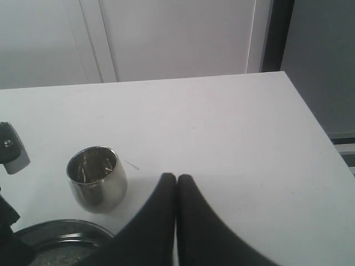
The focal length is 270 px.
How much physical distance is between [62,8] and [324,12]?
90.9 cm

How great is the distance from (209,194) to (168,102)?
262 mm

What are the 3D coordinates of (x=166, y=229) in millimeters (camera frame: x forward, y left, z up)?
(75, 3, -30)

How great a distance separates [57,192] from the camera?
440 millimetres

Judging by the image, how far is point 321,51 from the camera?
99.0 centimetres

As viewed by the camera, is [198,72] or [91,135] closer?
[91,135]

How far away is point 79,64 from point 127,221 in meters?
0.93

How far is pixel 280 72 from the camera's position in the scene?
0.69m

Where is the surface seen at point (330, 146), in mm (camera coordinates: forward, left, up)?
(485, -271, -43)

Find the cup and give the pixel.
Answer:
[97, 177]

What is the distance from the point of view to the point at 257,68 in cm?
109.4

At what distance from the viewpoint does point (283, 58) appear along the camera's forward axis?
1.02 m

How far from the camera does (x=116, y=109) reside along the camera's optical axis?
1.997 feet

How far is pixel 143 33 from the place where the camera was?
1.06 meters

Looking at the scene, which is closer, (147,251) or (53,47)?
(147,251)

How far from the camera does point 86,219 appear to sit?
1.305 ft

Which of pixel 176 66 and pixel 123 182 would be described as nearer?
pixel 123 182

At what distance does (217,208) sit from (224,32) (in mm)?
780
